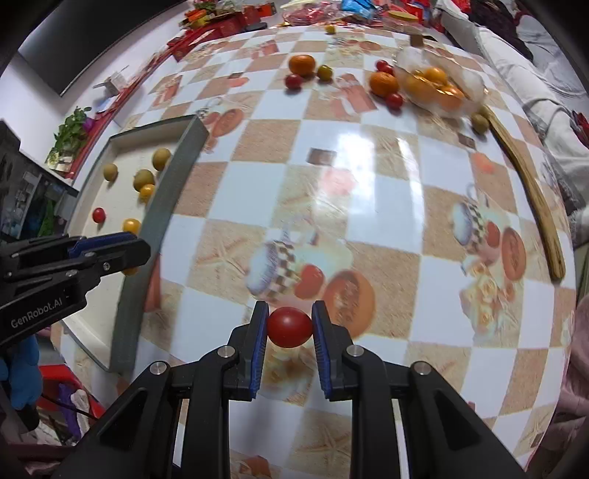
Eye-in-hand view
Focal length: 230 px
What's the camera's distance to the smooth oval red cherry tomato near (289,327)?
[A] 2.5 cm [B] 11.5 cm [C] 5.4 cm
B

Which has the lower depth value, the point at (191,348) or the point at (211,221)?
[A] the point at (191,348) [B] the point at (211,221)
A

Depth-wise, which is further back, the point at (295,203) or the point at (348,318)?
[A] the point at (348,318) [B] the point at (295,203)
B

